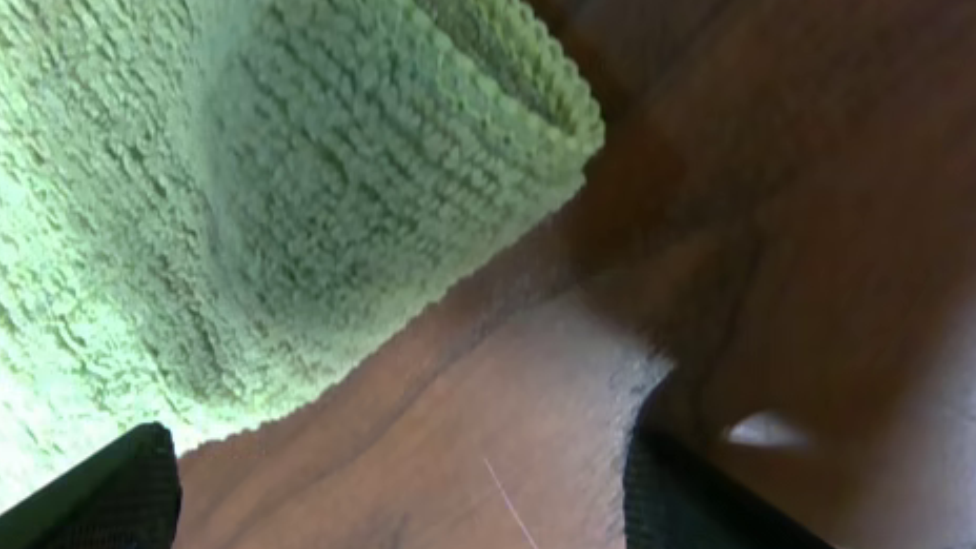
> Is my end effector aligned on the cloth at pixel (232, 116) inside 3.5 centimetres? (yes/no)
No
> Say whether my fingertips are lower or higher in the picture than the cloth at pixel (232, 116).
Lower
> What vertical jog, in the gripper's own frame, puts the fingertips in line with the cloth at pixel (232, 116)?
4.7 centimetres up
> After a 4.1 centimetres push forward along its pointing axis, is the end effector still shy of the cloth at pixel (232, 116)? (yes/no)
No
